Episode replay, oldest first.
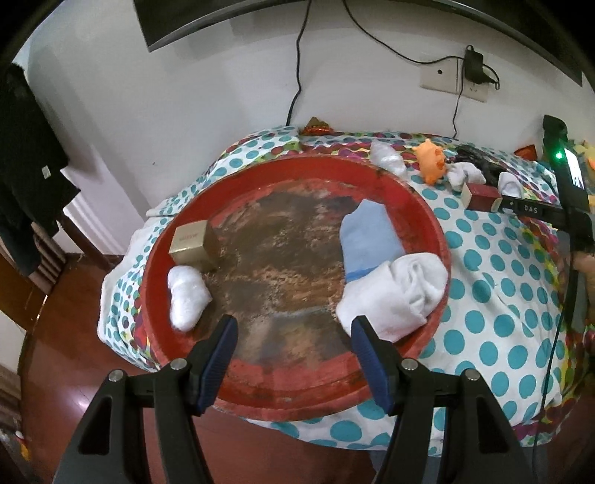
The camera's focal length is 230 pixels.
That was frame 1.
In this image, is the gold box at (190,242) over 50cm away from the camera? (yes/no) No
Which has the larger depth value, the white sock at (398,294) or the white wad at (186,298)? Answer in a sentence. The white wad is the more distant one.
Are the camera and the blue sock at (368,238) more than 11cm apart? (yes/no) Yes
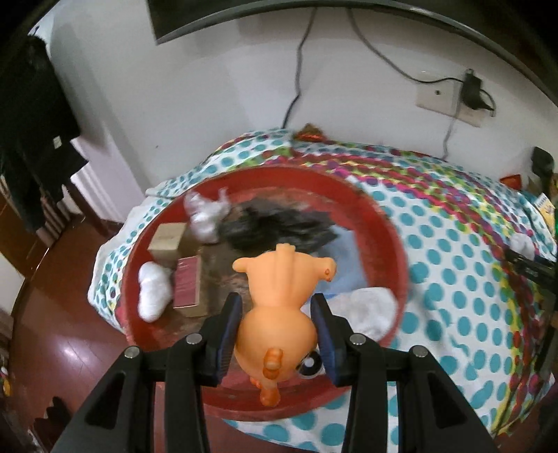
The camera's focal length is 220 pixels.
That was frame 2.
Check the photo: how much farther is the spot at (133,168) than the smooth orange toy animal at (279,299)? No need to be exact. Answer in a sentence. Depth difference is 63cm.
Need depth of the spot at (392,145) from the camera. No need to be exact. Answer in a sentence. I'd estimate 40cm.
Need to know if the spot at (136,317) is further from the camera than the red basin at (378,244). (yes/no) No
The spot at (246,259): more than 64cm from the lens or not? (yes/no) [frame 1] No
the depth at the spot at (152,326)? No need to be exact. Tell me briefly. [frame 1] Roughly 18cm from the viewpoint.
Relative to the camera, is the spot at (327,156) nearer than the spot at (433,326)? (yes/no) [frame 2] No
